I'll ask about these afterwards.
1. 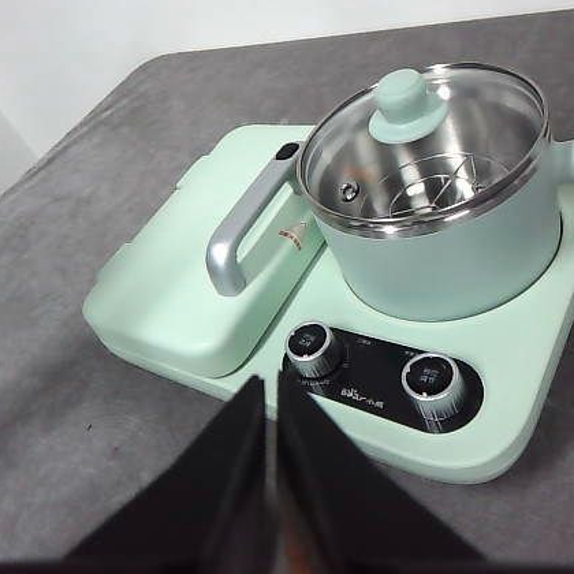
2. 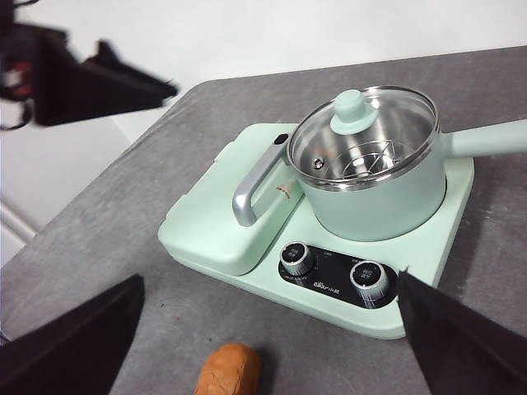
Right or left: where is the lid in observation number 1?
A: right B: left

A: right

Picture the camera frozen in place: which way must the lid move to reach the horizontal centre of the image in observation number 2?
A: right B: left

B: left

